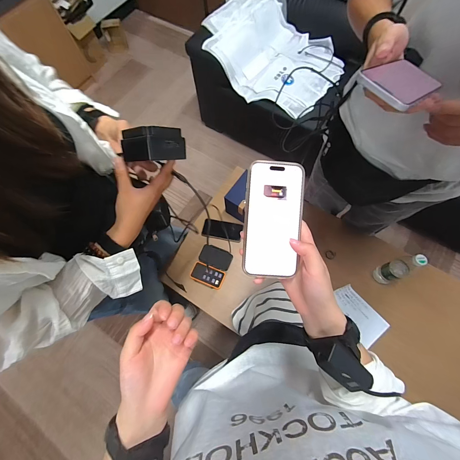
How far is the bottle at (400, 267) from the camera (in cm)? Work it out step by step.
Edge pixels: (374, 279), (425, 256)
Real span ≈ 18.3 cm
Apparent span = sqrt((425 - 374)^2 + (279 - 256)^2) = 56 px
Focal length ≈ 250 px
Depth = focal length * real span / apparent span = 250 * 18.3 / 56 = 81.7 cm
